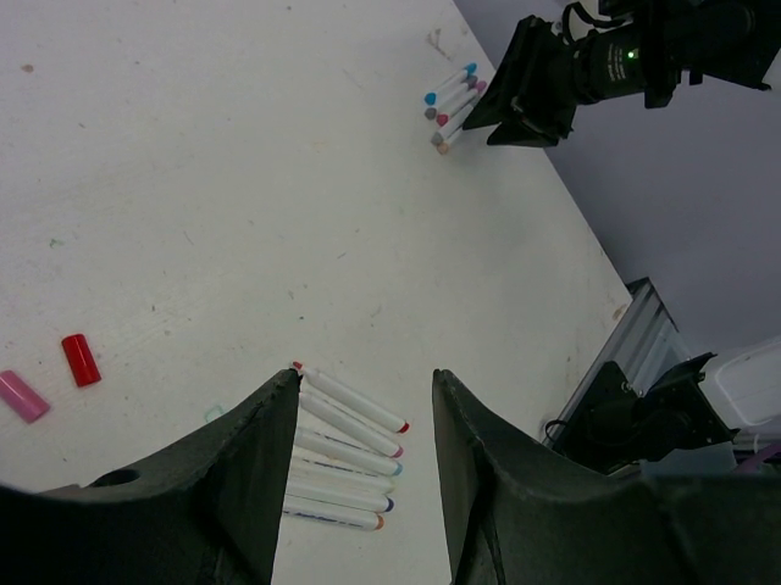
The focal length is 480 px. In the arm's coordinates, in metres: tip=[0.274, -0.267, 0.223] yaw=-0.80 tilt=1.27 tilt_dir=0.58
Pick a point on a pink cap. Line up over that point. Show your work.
Pink cap: pixel (20, 396)
Where the gripper would land: (208, 430)
Error right in the image: about -0.105 m
Error up in the image: about 0.011 m
Image right, in the arm's axes = (cos(yaw), sin(yaw)) = (cos(-0.80), sin(-0.80)) = (0.697, -0.717)
Image up, in the arm's axes = (-sin(yaw), cos(yaw)) = (0.717, 0.697)
Move = error right * image right + error up * image up = -0.105 * (0.697, -0.717) + 0.011 * (0.717, 0.697) = (-0.065, 0.083) m
Target = tip + move = (0.274, -0.267) + (-0.065, 0.083) = (0.209, -0.184) m
Distance to move = sqrt((-0.065)^2 + 0.083^2) = 0.105 m
Already lined up (within 0.02 m)? 0.105 >= 0.02, so no
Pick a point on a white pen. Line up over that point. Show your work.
White pen: pixel (319, 378)
Where the gripper would land: (208, 430)
Error right in the image: about 0.076 m
Error up in the image: about 0.044 m
Image right, in the arm's axes = (cos(yaw), sin(yaw)) = (cos(-0.80), sin(-0.80)) = (0.697, -0.717)
Image up, in the arm's axes = (-sin(yaw), cos(yaw)) = (0.717, 0.697)
Move = error right * image right + error up * image up = 0.076 * (0.697, -0.717) + 0.044 * (0.717, 0.697) = (0.085, -0.024) m
Target = tip + move = (0.274, -0.267) + (0.085, -0.024) = (0.359, -0.291) m
Distance to move = sqrt(0.085^2 + (-0.024)^2) = 0.088 m
Already lined up (within 0.02 m)? 0.088 >= 0.02, so no
